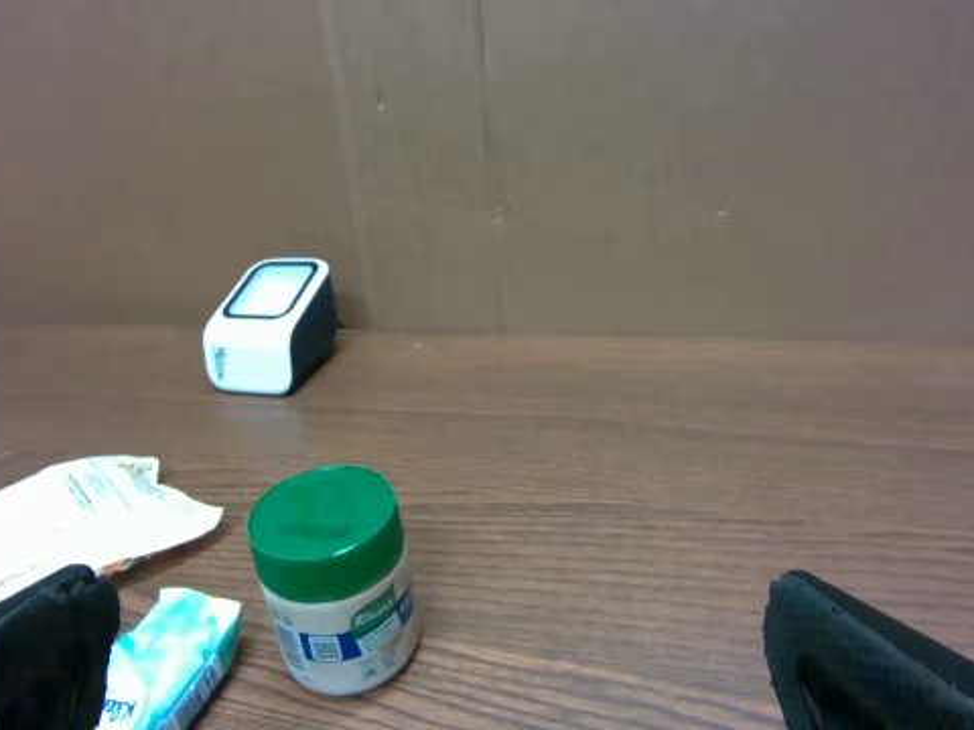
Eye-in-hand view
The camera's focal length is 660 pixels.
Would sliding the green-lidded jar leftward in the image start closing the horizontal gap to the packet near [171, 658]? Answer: yes
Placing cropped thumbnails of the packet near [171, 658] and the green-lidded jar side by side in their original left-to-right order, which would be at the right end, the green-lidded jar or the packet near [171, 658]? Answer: the green-lidded jar
